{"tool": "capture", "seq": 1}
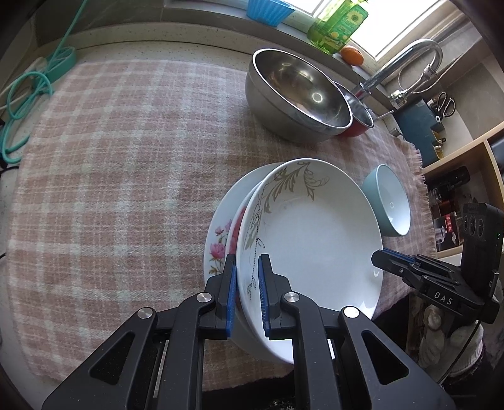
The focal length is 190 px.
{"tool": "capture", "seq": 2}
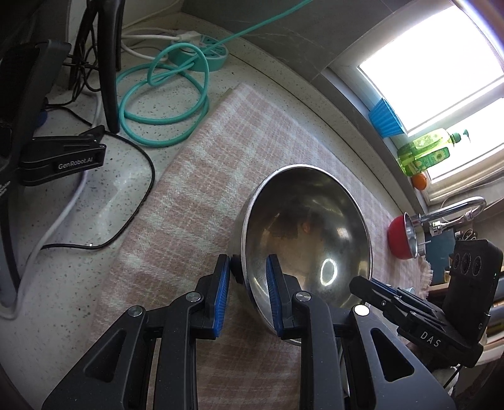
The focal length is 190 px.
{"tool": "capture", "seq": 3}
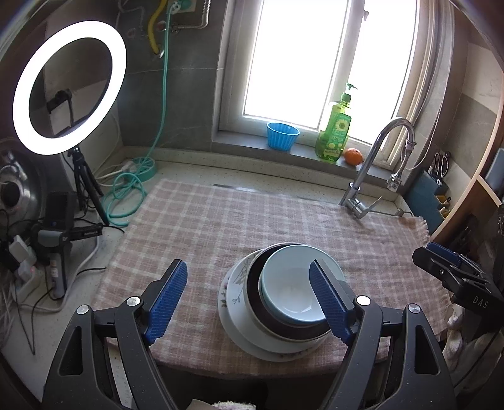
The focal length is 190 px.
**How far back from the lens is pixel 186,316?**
27.2 centimetres.

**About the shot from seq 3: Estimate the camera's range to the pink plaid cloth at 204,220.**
42.2 centimetres.

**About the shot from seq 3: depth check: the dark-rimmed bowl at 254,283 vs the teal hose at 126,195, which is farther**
The teal hose.

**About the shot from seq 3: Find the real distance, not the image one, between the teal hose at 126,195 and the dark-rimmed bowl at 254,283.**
46.6 centimetres.

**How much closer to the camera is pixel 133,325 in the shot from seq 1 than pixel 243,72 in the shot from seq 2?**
26.8 centimetres.

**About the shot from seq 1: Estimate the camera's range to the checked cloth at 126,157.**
15.6 centimetres.

